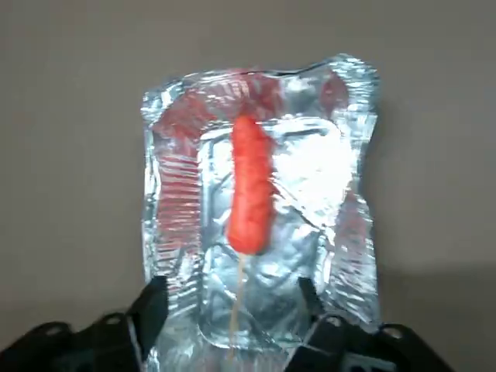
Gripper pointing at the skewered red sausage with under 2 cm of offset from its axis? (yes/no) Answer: No
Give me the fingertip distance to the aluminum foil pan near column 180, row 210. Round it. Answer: 9 cm
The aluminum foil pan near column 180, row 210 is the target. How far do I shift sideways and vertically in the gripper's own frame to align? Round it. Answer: 4 cm left; 3 cm up
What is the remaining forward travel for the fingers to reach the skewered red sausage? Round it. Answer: 7 cm
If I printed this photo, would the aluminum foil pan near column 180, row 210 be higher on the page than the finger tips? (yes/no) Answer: Yes
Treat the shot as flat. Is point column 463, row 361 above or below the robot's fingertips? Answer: Below
